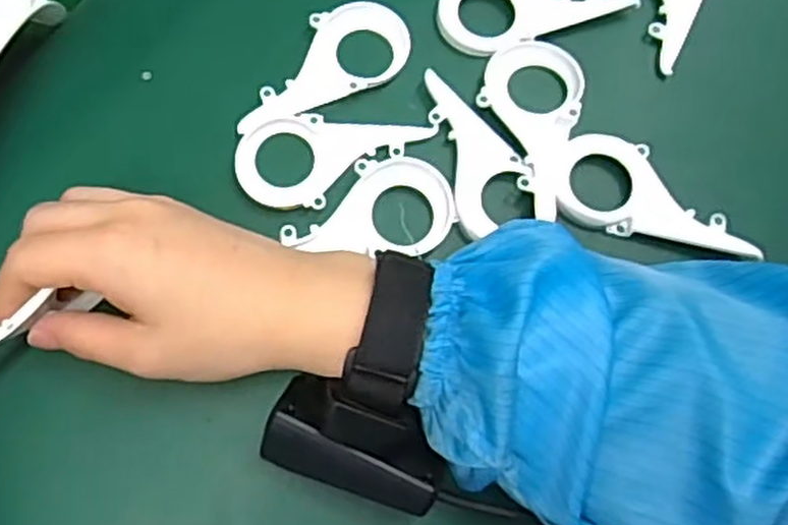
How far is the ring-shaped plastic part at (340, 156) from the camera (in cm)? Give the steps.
Opposite edges: (241, 137), (431, 137)
Physical size ~ 8.9 cm
Size in pixels = 431 - 241 = 190 px
Focal length ~ 790 px
Distance from the camera = focal length * physical size / size in pixels = 790 * 8.9 / 190 = 37.0 cm
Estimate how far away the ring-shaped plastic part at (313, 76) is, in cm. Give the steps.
Opposite edges: (239, 122), (407, 59)
Physical size ~ 8.8 cm
Size in pixels = sqrt((407 - 239)**2 + (122 - 59)**2) = 179 px
Distance from the camera = focal length * physical size / size in pixels = 790 * 8.8 / 179 = 38.8 cm
